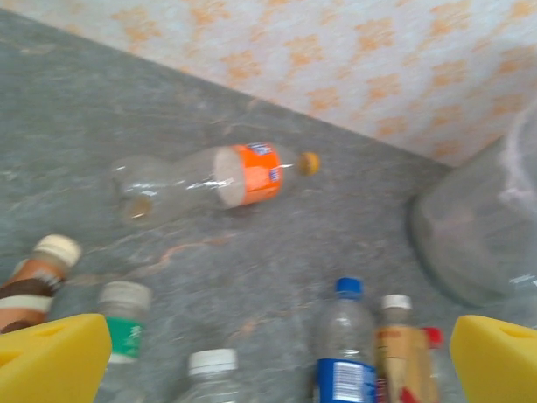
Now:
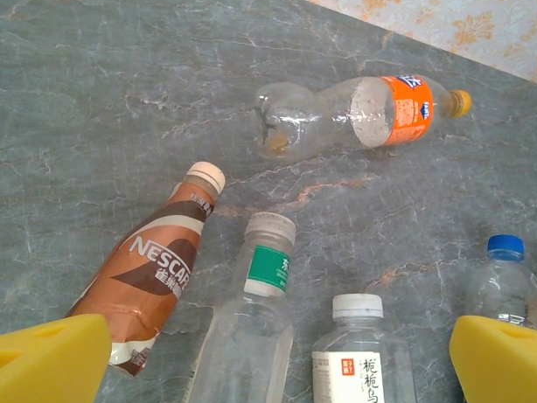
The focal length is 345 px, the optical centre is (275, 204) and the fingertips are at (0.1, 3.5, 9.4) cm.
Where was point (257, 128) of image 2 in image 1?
[116, 198]
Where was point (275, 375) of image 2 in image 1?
out of view
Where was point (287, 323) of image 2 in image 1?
[136, 390]
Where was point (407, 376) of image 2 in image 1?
out of view
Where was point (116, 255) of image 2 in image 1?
out of view
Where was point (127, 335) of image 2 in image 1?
out of view
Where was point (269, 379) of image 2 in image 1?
out of view
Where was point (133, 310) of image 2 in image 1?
out of view
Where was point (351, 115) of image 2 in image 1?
[205, 183]
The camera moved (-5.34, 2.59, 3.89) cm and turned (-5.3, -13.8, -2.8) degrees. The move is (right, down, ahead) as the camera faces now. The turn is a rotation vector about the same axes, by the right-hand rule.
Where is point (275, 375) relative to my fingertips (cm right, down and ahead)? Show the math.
Match in image 1: out of view, so can't triangulate
Depth: about 22.2 cm
Right of the camera = (x - centre x) * depth / focal length = (275 - 275) * 22.2 / 345 = 0.0 cm
Down from the camera = (y - centre y) * depth / focal length = (375 - 204) * 22.2 / 345 = 11.0 cm
From the fingertips = (right, down, depth) - fingertips = (0.0, 11.0, 22.2) - (0.1, 3.5, 9.4) = (-0.1, 7.5, 12.8) cm
Would closing now pinch that exact spot? no
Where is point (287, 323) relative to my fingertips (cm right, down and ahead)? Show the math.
Match in image 1: (136, 390)
Lens distortion: small
Corrected for the turn = (136, 390) rotated by (5.3, 13.8, 2.8) degrees = (222, 336)
Shift in x = 222 - 287 = -65 px
Pixels from centre = 222 - 275 = -53 px
Depth = (focal length * move right - pixels from centre * move ahead) / shift = (345 * (-5.34) - (-53) * 3.89) / (-65) = (-1842.3 - (-206.17)) / (-65) = -1636.13 / (-65) = 25.2 cm
Right of the camera = (x - centre x) * depth / focal length = (287 - 275) * 25.2 / 345 = 0.9 cm
Down from the camera = (y - centre y) * depth / focal length = (323 - 204) * 25.2 / 345 = 8.7 cm
From the fingertips = (right, down, depth) - fingertips = (0.9, 8.7, 25.2) - (0.1, 3.5, 9.4) = (0.8, 5.2, 15.8) cm
Would closing now pinch that exact spot? no
